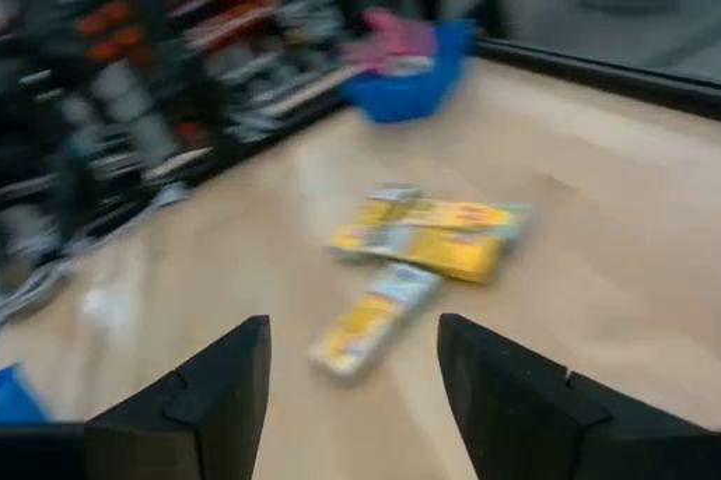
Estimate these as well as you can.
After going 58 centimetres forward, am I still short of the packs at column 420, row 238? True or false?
False.
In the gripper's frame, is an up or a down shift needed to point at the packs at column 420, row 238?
Down.
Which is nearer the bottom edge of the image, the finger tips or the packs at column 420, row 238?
The finger tips.
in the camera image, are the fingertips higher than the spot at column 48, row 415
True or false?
True.
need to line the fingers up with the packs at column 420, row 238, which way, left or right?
right
